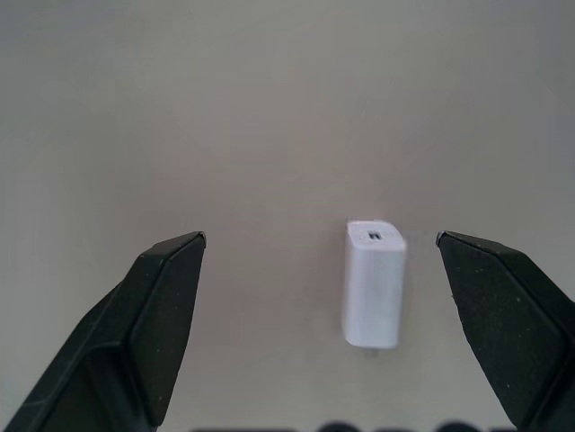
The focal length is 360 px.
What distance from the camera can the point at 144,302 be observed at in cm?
6.4

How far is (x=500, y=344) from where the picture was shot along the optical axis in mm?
75

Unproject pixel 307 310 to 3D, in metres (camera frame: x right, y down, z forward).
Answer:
(0.010, 0.045, 0.171)

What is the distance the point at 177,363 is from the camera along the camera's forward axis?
7.9cm

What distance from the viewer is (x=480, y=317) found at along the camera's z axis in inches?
3.25

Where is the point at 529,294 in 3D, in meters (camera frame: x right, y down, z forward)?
(0.046, 0.015, 0.066)

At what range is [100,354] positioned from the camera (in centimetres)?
5.7

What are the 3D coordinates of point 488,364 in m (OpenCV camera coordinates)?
(0.046, 0.034, 0.080)

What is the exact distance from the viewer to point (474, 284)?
3.35 inches

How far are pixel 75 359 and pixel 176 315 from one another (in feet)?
0.08

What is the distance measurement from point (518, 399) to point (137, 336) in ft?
0.24

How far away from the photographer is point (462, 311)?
9.2cm

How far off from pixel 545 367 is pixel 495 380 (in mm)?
18

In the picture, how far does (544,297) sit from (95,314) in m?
0.08

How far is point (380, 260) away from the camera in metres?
0.15

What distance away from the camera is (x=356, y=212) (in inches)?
6.82
